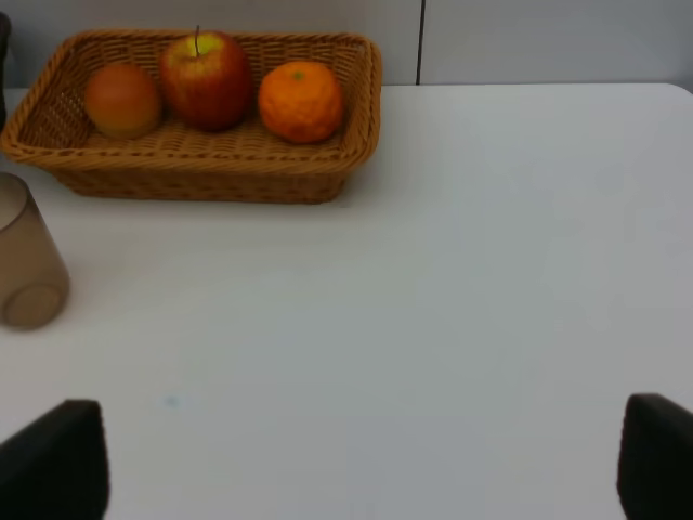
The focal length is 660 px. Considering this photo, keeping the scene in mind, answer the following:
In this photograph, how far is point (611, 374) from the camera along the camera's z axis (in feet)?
1.489

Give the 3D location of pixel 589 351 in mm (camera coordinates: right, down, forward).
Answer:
(169, 64, 467)

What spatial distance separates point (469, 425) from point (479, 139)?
30.3 centimetres

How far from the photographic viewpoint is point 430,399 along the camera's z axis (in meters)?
0.439

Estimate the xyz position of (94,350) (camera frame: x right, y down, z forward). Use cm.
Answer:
(-17.7, 6.2, 46.2)

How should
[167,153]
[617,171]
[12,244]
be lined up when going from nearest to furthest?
[12,244] < [167,153] < [617,171]

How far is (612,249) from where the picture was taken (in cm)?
53.3

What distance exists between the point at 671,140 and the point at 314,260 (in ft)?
1.206

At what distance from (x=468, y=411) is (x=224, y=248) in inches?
9.03

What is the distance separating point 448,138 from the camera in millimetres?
629

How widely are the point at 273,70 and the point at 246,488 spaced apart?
1.187 ft

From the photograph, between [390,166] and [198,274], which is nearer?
[198,274]

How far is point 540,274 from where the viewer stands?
1.685 ft

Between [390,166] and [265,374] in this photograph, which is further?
[390,166]

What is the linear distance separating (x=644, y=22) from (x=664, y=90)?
0.262ft

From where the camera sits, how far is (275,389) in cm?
44.3

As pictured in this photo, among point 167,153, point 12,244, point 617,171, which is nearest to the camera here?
point 12,244

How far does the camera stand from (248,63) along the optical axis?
0.604 metres

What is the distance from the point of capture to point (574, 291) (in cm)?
50.3

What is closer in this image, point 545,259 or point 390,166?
point 545,259

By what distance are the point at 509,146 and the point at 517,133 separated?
22 millimetres

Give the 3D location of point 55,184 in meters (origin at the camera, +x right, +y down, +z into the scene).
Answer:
(-0.255, -0.066, 0.579)

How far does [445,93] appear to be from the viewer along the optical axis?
0.679 m
